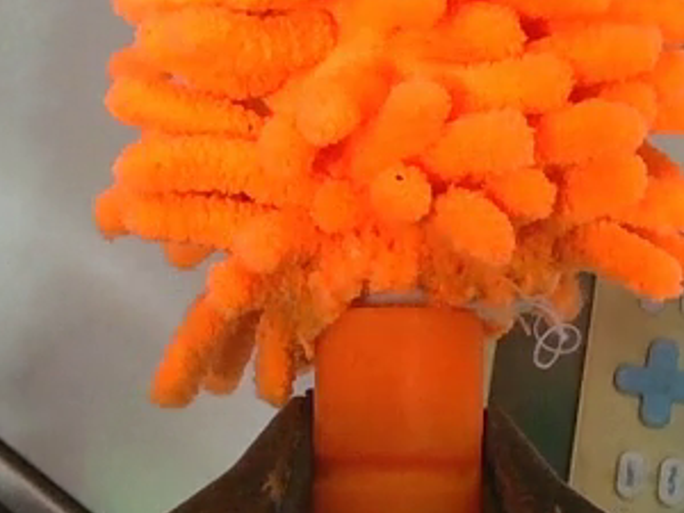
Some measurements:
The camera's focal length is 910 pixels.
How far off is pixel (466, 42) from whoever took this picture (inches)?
4.4in or so.
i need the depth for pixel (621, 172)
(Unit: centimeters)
Looks like 10.9cm.
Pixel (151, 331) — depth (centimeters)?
Maybe 26.2cm.
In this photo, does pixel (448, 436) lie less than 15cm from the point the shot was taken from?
yes
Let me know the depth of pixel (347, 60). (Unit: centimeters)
Its depth is about 11.4cm.
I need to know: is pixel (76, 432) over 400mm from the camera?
no
